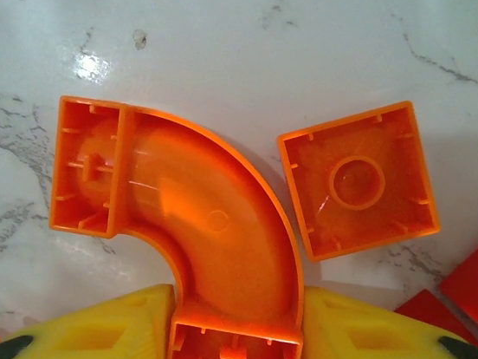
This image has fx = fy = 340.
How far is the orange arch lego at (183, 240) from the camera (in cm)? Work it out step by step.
Physical span ≈ 5.5 cm
Opposite edges: (61, 230), (297, 251)
Apparent span = √((297 − 61)² + (251 − 230)²) = 237 px
Depth = focal length × physical span / apparent span = 340 × 5.5 / 237 = 7.9 cm
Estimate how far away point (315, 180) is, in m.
0.08
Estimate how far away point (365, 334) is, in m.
0.07
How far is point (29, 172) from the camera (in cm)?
9.8
